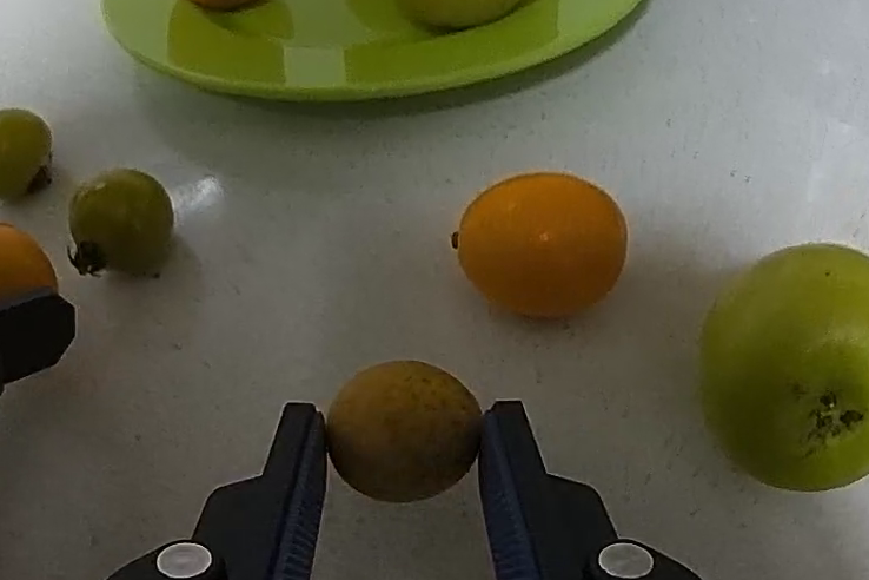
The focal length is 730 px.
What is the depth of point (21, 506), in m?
0.146
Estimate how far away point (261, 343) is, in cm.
17.1
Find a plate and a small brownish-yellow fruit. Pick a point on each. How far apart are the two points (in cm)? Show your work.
Plate: pixel (329, 35), depth ≈ 24.4 cm
Small brownish-yellow fruit: pixel (400, 424), depth ≈ 11.6 cm
Offset across the image ≈ 10.1 cm
Depth offset = 24.4 - 11.6 = 12.8 cm
Straight-line distance = sqrt(offset across the image^2 + depth offset^2) = sqrt(10.1^2 + 12.8^2) = 16.3 cm
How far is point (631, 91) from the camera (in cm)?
21.9
